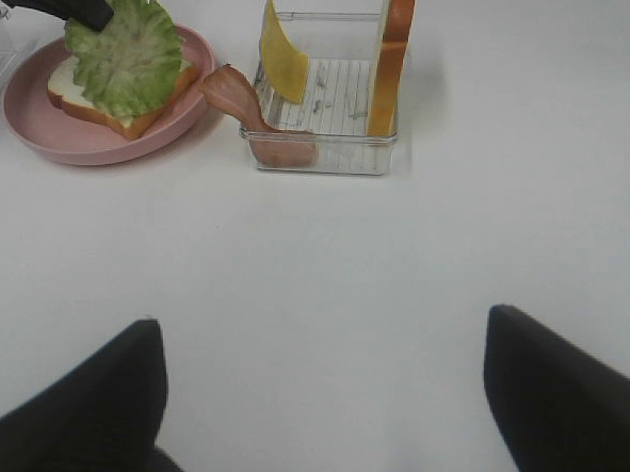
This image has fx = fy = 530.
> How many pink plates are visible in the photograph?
There is one pink plate.
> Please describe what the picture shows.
A white tabletop holds a pink plate with bread and a green leafy item on it, beside a rectangular basket containing yellow, reddish-brown and tan items, with dark gripper fingers at the lower corners.
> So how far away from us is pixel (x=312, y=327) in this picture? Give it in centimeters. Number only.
38.1
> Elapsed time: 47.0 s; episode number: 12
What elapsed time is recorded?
47.0 s
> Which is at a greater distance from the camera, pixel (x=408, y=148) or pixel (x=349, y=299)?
pixel (x=408, y=148)
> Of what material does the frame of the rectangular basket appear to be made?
Thin metal wire
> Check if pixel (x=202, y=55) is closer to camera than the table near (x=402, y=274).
No.
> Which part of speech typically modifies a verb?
An adverb
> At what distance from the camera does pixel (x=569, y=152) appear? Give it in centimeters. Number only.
47.4
